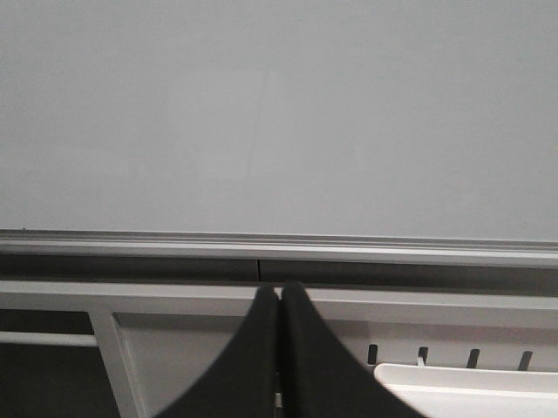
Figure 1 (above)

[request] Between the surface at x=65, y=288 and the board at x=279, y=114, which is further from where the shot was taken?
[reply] surface at x=65, y=288
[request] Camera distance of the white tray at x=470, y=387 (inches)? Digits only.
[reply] 14
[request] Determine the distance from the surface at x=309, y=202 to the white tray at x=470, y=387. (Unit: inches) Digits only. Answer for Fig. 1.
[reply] 9
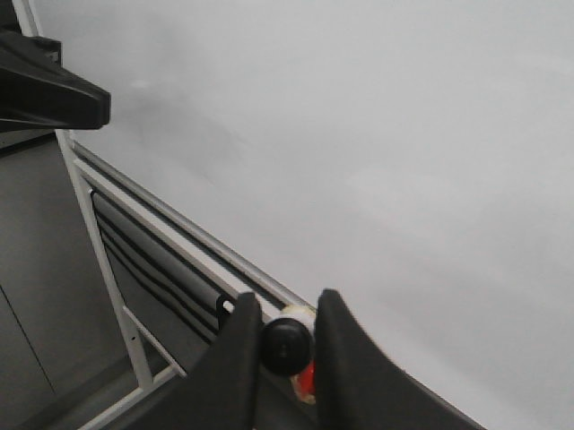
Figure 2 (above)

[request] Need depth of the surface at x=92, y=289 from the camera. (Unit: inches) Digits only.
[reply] 43
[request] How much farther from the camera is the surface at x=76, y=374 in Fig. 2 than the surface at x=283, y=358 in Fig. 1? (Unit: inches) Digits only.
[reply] 42
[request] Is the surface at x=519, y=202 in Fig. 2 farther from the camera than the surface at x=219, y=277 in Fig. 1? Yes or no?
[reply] No
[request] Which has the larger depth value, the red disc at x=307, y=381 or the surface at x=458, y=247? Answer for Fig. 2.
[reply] surface at x=458, y=247
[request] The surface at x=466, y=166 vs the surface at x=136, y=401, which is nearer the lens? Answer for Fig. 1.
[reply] surface at x=466, y=166
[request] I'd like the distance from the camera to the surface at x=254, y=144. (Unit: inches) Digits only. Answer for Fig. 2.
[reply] 15
